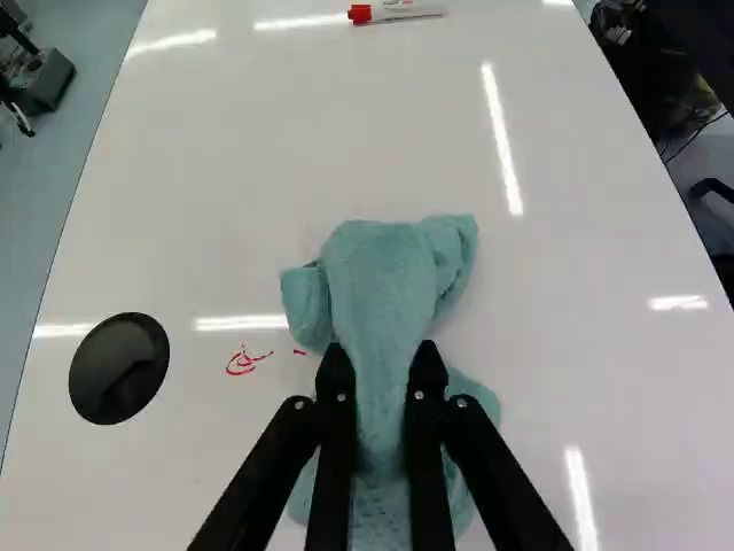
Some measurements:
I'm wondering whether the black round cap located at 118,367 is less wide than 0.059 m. no
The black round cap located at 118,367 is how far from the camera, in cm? 22.0 cm
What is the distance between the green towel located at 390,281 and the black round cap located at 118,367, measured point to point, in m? 0.246 m
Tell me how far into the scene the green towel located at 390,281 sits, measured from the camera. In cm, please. 12.8 cm
